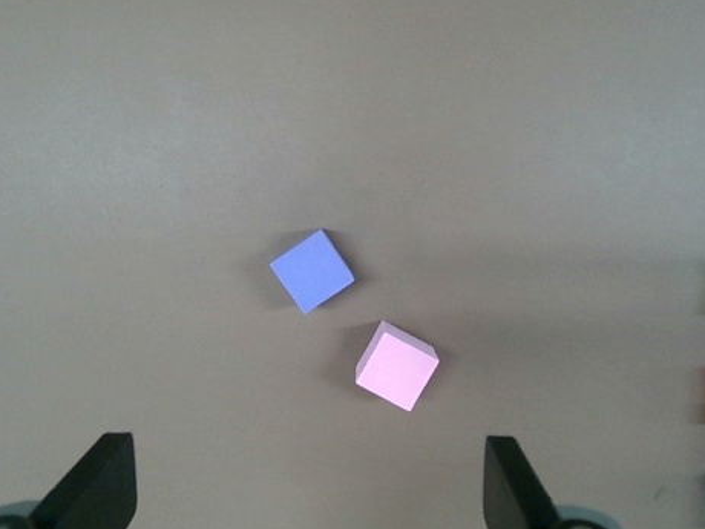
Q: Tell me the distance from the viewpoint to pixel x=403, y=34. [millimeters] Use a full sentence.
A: Pixel x=403, y=34 has a depth from the camera of 617 mm.
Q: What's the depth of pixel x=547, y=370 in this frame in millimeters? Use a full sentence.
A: From the lens, pixel x=547, y=370 is about 665 mm away.
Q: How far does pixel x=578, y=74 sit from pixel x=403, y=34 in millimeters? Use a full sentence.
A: Going straight from pixel x=403, y=34 to pixel x=578, y=74 covers 192 mm.
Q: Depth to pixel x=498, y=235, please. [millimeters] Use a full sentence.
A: The estimated depth of pixel x=498, y=235 from the camera is 646 mm.
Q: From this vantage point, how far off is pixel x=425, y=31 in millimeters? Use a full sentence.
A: Pixel x=425, y=31 is at a depth of 617 mm.
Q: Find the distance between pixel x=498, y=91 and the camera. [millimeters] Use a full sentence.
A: By my estimate, pixel x=498, y=91 is 628 mm from the camera.
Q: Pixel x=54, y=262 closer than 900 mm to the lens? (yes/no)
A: Yes
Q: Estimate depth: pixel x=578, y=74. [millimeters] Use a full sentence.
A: The camera depth at pixel x=578, y=74 is 628 mm.
